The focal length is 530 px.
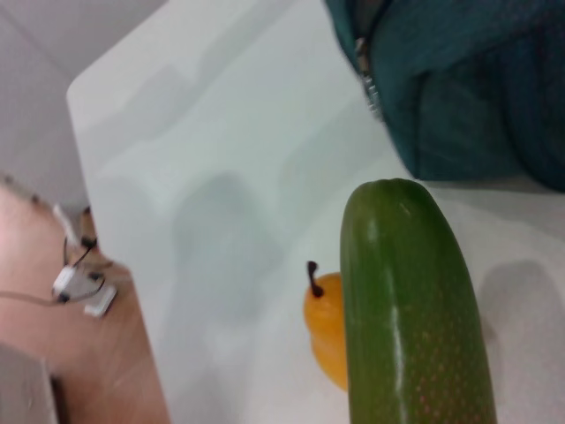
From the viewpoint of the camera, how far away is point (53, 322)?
172.2cm

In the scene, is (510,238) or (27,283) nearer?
(510,238)

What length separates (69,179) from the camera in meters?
1.68

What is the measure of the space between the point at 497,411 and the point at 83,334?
1.56 m

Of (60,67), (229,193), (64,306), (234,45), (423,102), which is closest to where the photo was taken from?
(423,102)

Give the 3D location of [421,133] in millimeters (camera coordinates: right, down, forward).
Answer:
(76, -46, 308)

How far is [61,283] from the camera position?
5.621 ft

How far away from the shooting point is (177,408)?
36.9 centimetres

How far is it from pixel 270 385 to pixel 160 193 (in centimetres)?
24.6

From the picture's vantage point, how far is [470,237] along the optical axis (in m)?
0.34

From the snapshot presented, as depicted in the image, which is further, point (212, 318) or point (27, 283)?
point (27, 283)

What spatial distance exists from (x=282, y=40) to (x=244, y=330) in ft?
1.10

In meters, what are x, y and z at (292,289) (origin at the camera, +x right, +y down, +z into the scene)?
(0.003, 0.054, 0.383)

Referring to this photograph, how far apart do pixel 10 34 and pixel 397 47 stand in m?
1.33

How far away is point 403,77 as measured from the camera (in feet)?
0.86

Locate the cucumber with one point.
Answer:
[410,308]

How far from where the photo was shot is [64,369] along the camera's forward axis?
1587 millimetres

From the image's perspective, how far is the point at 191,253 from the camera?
453mm
